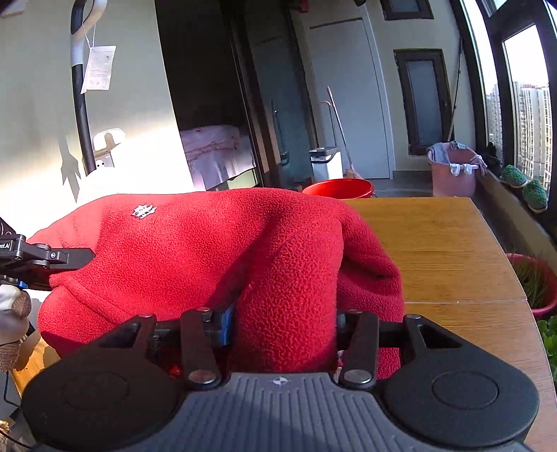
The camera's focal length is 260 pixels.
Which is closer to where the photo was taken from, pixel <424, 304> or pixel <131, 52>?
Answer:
Pixel <424, 304>.
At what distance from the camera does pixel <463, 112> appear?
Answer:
1.74m.
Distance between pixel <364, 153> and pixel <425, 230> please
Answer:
2.21m.
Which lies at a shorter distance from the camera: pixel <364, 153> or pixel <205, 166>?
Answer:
Pixel <205, 166>.
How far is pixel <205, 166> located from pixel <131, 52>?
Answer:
1.32m.
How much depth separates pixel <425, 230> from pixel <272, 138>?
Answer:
1.39m.
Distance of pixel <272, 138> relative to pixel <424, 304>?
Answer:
1.64m.
